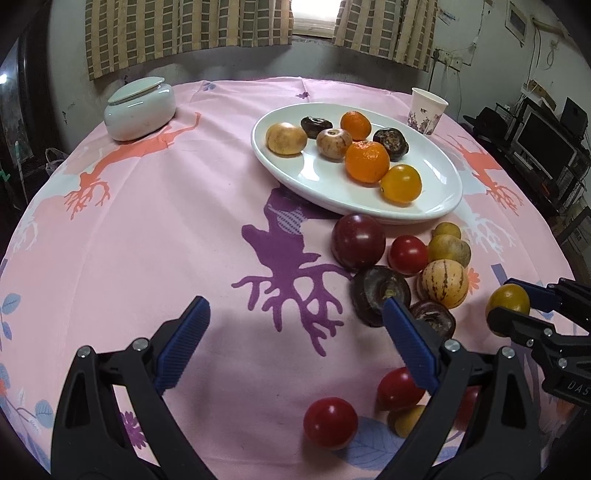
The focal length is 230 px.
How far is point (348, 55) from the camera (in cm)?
75.3
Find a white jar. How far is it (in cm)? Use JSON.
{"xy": [144, 104], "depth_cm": 25.0}
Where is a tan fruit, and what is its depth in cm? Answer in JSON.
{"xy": [444, 279], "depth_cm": 12.8}
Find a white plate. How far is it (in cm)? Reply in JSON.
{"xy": [321, 180], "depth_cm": 22.3}
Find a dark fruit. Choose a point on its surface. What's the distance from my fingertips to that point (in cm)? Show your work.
Where the fingertips would meet: pixel (295, 293), depth ≈ 13.1 cm
Dark fruit: pixel (358, 240), depth ≈ 14.7 cm
Forward = object depth − fingertip depth = 14.7 − 13.1 = 1.6 cm
Right of the fingertips ≈ 4.2 cm
Down from the fingertips ≈ -3.0 cm
Distance = √(forward² + right² + down²) = √(1.6² + 4.2² + (-3.0)²) = 5.4 cm
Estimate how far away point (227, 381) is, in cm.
11.0
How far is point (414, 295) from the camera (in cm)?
15.4
